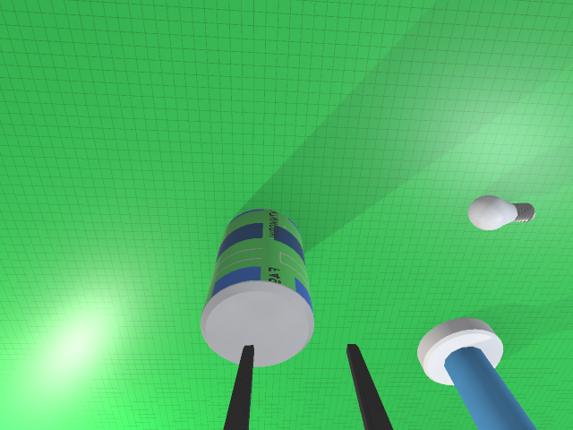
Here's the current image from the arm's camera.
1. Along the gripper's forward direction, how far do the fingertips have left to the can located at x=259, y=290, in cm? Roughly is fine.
6 centimeters
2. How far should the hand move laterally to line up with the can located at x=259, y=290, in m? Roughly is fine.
Left: 0.02 meters
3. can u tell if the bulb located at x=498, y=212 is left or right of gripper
Right
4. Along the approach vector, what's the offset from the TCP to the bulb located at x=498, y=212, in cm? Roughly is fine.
15 centimeters
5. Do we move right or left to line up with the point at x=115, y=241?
Left
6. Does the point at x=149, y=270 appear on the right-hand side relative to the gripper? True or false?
False
